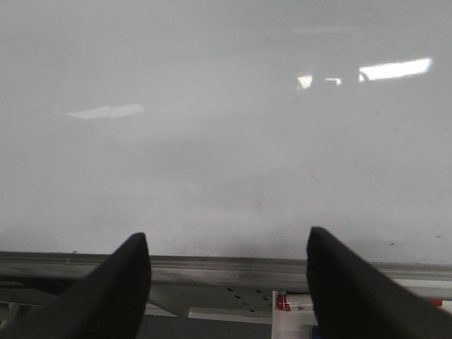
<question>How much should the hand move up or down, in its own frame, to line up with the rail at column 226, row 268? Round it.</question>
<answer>7 centimetres down</answer>
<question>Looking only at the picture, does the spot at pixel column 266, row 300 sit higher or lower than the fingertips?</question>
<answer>lower</answer>
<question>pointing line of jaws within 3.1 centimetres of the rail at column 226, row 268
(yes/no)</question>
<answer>no</answer>
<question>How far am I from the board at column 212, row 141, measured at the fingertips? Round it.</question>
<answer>roughly 9 centimetres</answer>
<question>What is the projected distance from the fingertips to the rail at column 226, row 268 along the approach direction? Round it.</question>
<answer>roughly 8 centimetres</answer>
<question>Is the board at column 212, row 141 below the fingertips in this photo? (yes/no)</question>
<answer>no</answer>
